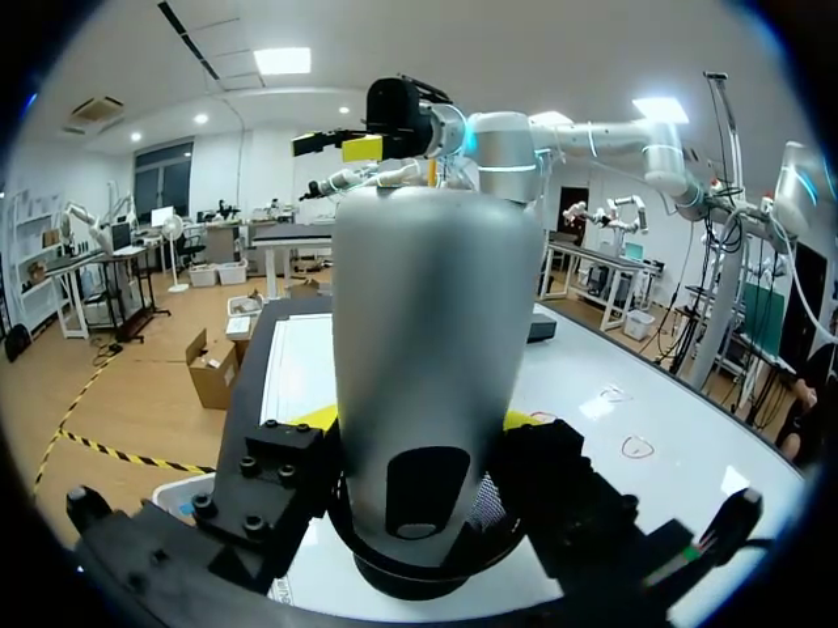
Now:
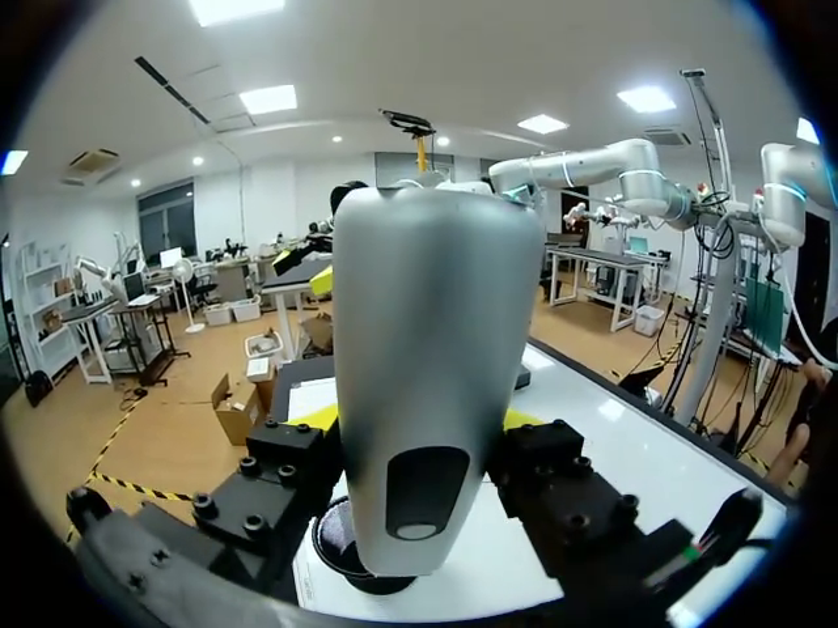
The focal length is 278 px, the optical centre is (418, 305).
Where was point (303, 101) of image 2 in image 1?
[316, 65]
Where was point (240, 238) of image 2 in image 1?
[233, 201]
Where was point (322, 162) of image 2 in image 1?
hidden
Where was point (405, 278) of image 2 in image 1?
moved
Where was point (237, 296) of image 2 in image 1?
[224, 258]
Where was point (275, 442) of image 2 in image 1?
on the gripper
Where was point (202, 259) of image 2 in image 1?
[193, 220]
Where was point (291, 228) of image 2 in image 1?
[287, 194]
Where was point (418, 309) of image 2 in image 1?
moved
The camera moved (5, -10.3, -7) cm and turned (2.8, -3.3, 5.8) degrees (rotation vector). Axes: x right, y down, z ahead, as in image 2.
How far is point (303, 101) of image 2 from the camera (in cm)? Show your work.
In image 1: (316, 65)
Lens distortion: too large to triangulate
Estimated depth ≈ 232.3 cm
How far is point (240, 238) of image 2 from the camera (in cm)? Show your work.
In image 1: (233, 201)
Lens distortion: too large to triangulate
Estimated depth ≈ 436.1 cm
